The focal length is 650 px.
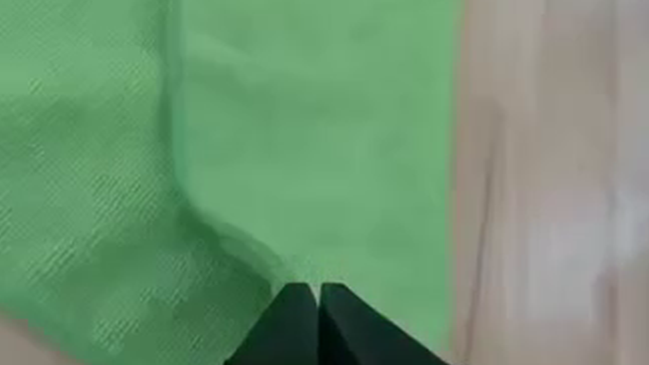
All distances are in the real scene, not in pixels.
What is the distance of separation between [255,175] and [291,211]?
0.016 m

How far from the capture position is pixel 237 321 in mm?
186

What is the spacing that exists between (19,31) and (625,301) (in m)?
0.244

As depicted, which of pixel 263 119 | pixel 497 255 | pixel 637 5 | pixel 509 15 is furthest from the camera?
pixel 637 5

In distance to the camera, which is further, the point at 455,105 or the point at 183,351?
the point at 455,105

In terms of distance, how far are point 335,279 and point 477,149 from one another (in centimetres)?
8.7

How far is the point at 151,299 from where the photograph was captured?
176 millimetres

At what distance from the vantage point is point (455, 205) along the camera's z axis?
9.55 inches

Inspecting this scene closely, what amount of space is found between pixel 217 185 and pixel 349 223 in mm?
47

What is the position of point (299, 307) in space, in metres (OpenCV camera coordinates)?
(-0.004, 0.018, 0.094)

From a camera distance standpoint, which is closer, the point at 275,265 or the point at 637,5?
the point at 275,265

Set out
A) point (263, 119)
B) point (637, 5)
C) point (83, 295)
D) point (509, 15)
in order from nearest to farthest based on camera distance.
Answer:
point (83, 295)
point (263, 119)
point (509, 15)
point (637, 5)

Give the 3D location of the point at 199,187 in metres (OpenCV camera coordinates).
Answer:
(-0.038, 0.002, 0.194)

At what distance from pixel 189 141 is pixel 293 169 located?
0.036m

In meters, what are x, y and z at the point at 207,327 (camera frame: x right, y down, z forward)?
(-0.034, 0.041, 0.181)

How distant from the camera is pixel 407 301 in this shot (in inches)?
8.54

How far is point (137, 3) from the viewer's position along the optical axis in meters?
0.206

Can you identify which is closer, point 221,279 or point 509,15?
point 221,279

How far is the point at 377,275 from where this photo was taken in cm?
21.5

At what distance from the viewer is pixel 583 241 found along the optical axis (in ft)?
0.883

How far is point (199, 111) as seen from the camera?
0.204 m

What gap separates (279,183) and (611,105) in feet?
0.588

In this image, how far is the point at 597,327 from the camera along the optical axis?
257 mm
